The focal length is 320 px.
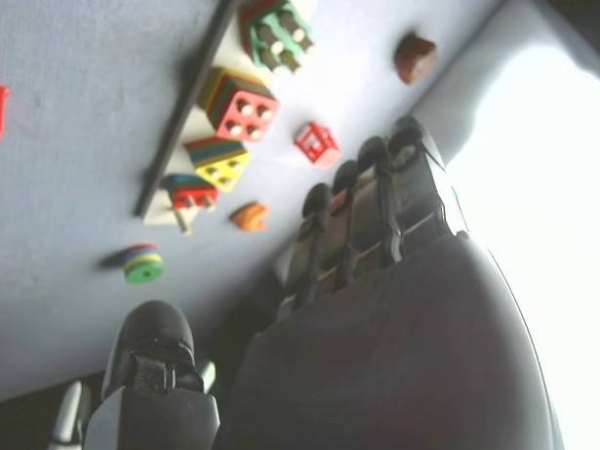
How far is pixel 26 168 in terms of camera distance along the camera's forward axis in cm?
22.9

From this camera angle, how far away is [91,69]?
197 mm

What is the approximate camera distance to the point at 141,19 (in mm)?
186

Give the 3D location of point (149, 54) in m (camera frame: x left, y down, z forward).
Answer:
(0.093, -0.106, 0.204)

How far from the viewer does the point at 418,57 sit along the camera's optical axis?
0.999 feet

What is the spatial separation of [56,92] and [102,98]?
0.03 metres

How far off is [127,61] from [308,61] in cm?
13.5

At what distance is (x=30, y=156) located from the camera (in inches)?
8.82

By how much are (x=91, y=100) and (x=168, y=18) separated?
0.241ft

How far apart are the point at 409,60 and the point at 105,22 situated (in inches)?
10.05

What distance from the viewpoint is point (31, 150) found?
221 mm

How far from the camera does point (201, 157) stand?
0.841 feet

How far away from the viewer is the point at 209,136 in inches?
10.40

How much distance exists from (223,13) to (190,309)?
0.56 m

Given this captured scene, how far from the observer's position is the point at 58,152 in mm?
231

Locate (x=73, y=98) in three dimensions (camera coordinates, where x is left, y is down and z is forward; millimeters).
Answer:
(142, -80, 206)

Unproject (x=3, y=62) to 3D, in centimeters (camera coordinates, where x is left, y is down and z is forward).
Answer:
(15.8, -8.7, 17.4)

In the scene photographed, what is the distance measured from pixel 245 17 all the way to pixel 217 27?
22 mm
